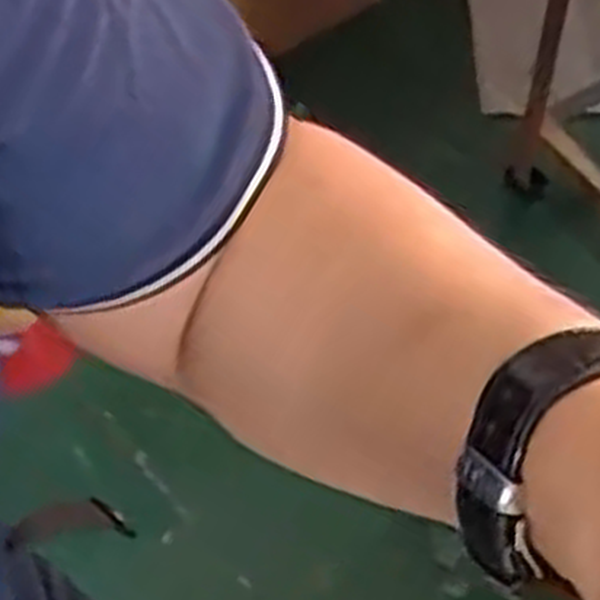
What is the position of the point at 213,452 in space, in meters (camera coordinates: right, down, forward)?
(-0.090, 0.161, 1.245)

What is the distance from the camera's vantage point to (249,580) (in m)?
1.16

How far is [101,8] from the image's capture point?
0.890ft

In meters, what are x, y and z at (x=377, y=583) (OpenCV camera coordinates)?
(0.079, 0.284, 1.161)

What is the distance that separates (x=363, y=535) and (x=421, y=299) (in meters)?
0.95

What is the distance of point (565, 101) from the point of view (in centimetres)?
153.6

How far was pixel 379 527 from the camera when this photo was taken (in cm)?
120.9

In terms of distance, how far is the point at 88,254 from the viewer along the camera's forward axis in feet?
0.94

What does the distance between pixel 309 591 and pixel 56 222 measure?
93.4cm

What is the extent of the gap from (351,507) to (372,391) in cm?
96.2

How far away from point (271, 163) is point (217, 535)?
90.5cm

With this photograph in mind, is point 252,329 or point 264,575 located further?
point 264,575

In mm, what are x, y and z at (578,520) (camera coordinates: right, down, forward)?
(49, 39, 200)

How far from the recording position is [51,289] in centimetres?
29.6

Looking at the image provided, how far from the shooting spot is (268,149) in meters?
0.33

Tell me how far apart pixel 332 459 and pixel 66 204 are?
0.10 metres

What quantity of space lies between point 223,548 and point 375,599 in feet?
0.53

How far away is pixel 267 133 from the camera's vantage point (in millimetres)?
324

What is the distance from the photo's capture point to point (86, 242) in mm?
283
